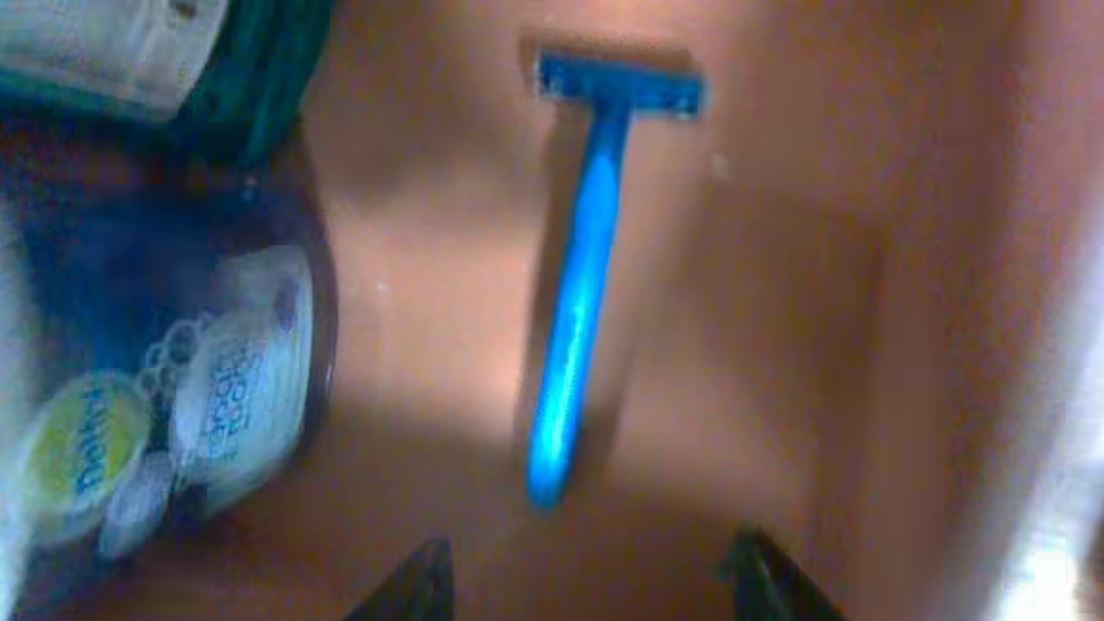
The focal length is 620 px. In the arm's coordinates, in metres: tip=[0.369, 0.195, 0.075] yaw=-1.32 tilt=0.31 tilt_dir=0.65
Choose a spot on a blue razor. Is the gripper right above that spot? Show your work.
Blue razor: at (623, 92)
Where the gripper would land: (606, 425)
Offset right in the picture ~ 0.004 m
Offset up in the picture ~ 0.088 m
Picture right, in the arm's axes = (cos(yaw), sin(yaw)) = (cos(-1.32), sin(-1.32)) = (0.248, -0.969)
Picture up, in the arm's axes = (-sin(yaw), cos(yaw)) = (0.969, 0.248)
Move = offset right * picture right + offset up * picture up = 0.004 * (0.248, -0.969) + 0.088 * (0.969, 0.248) = (0.086, 0.018) m
Goal = tip + move = (0.369, 0.195) + (0.086, 0.018) = (0.455, 0.213) m
Distance to move = sqrt(0.086**2 + 0.018**2) = 0.088 m
Lined up (within 0.02 m)? 0.088 >= 0.02, so no
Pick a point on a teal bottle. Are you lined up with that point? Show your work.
Teal bottle: at (177, 75)
Where the gripper would land: (606, 425)
Offset right in the picture ~ -0.088 m
Offset up in the picture ~ 0.085 m
Picture right, in the arm's axes = (cos(yaw), sin(yaw)) = (cos(-1.32), sin(-1.32)) = (0.248, -0.969)
Picture up, in the arm's axes = (-sin(yaw), cos(yaw)) = (0.969, 0.248)
Move = offset right * picture right + offset up * picture up = -0.088 * (0.248, -0.969) + 0.085 * (0.969, 0.248) = (0.061, 0.106) m
Goal = tip + move = (0.369, 0.195) + (0.061, 0.106) = (0.430, 0.301) m
Distance to move = sqrt(0.061**2 + 0.106**2) = 0.122 m
Lined up (within 0.02 m)? 0.122 >= 0.02, so no
